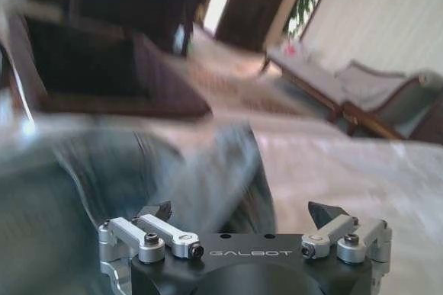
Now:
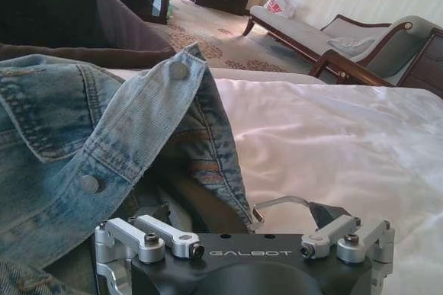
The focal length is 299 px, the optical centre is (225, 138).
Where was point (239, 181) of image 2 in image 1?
hidden
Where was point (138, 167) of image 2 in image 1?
hidden
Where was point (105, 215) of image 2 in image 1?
hidden
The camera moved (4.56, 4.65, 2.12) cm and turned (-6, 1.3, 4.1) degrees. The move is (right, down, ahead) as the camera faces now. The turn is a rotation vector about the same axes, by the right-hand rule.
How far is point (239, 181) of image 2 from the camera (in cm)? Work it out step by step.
Match in image 1: hidden, so can't triangulate
Depth ≈ 32.2 cm
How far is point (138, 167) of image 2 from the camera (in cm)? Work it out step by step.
Match in image 1: hidden, so can't triangulate
Depth ≈ 25.0 cm
